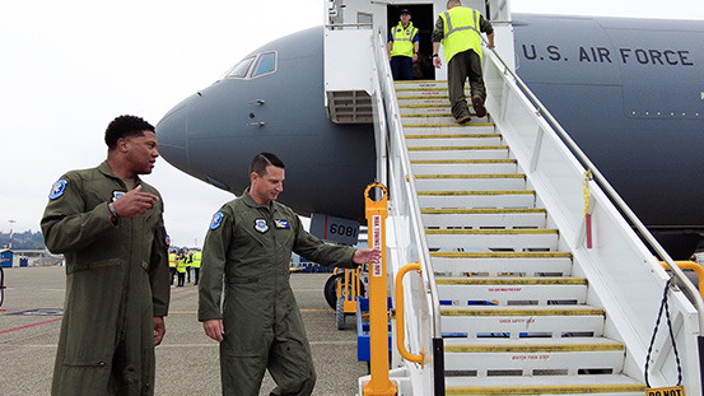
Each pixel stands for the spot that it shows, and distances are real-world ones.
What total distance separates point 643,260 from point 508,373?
3.61ft

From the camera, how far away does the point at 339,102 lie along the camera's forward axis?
711cm

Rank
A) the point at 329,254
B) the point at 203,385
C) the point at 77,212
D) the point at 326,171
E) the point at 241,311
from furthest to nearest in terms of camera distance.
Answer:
the point at 326,171 > the point at 203,385 > the point at 329,254 > the point at 241,311 > the point at 77,212

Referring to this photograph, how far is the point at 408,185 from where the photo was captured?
12.4ft

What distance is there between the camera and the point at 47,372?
5.12 m

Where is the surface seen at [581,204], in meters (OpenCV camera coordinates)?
(1.81, 0.05, 4.21)

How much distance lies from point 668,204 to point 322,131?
5522 millimetres

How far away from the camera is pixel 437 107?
6420mm

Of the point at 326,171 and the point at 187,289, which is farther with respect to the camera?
the point at 187,289

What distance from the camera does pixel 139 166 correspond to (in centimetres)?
246

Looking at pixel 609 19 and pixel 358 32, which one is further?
pixel 609 19

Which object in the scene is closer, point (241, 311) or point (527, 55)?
point (241, 311)

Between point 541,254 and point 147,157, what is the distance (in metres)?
3.01

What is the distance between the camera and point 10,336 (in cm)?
719

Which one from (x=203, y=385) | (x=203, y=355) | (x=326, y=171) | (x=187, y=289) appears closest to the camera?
(x=203, y=385)

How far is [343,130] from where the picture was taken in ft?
24.9

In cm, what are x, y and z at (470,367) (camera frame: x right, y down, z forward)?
(72, 103, 323)

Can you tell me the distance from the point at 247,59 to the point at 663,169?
655 centimetres

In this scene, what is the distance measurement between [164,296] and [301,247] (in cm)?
95

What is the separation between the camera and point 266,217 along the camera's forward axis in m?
3.06

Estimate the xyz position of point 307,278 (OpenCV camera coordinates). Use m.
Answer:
(-2.39, 4.29, 28.15)

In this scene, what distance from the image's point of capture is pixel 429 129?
5.81 meters

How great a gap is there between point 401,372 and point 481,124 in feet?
11.3
